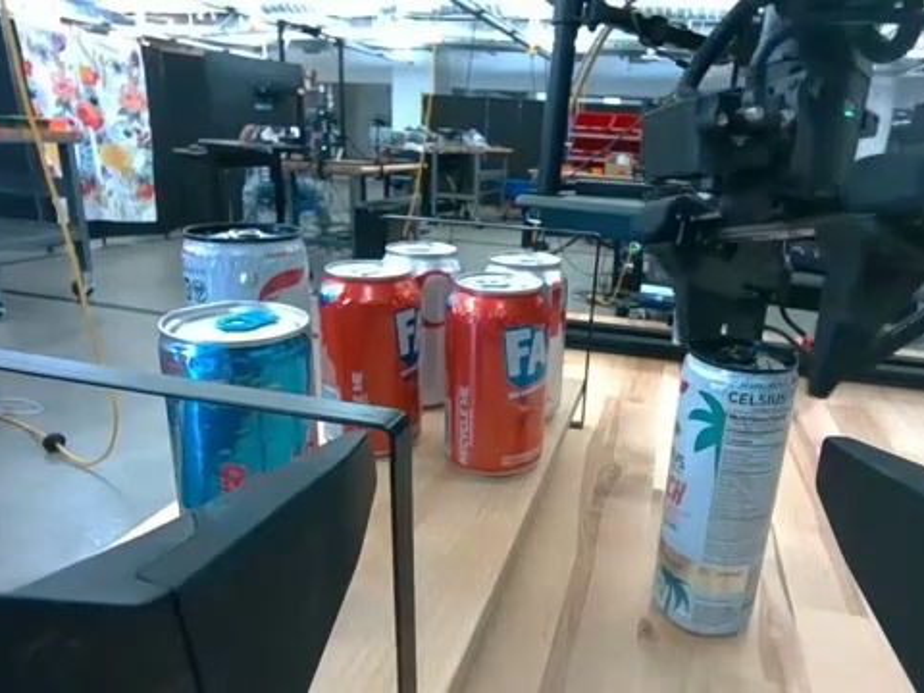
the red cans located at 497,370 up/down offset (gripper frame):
0.08 meters down.
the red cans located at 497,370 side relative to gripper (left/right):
Left.
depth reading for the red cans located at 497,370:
0.37 meters.
